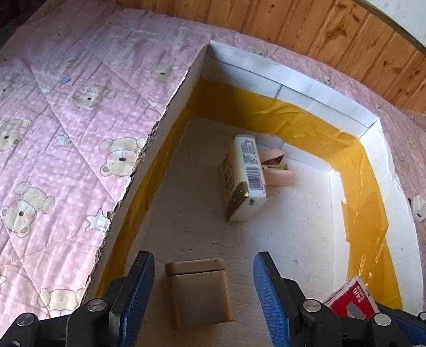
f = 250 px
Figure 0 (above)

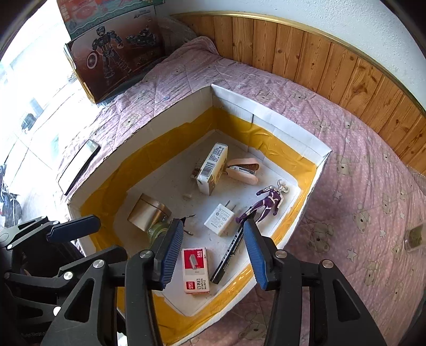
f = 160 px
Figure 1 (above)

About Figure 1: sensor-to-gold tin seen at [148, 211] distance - 227 mm
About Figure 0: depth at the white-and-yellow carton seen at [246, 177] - 227 mm
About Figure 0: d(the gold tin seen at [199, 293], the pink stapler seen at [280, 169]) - 182 mm
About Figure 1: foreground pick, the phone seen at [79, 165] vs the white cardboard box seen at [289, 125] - the white cardboard box
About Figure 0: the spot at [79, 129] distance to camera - 277 mm
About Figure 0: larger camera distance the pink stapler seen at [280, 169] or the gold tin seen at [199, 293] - the pink stapler
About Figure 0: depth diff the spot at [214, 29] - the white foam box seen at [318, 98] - 268 mm
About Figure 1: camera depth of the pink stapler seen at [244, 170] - 279 mm
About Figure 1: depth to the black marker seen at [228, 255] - 222 mm
